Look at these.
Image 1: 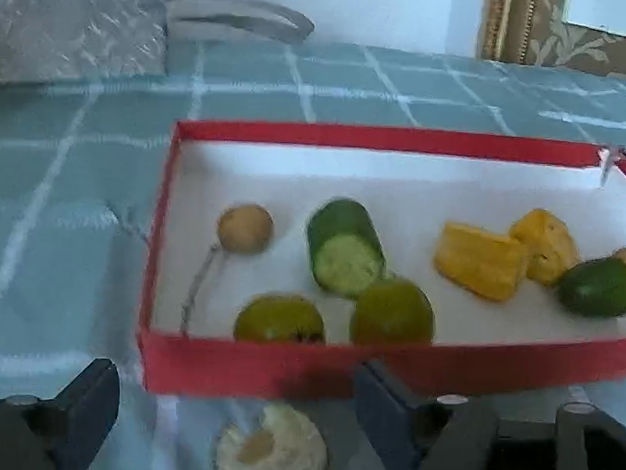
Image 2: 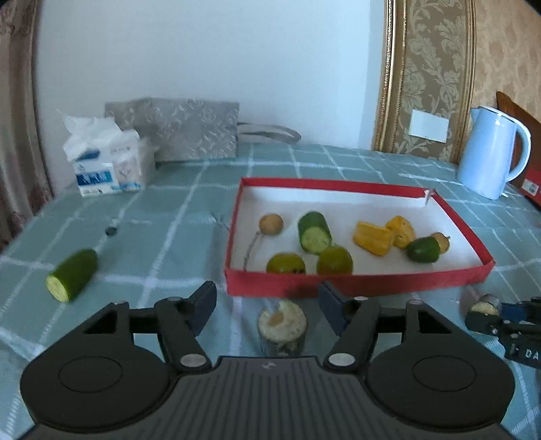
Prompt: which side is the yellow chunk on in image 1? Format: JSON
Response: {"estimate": "right"}

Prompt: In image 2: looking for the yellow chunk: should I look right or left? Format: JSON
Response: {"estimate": "right"}

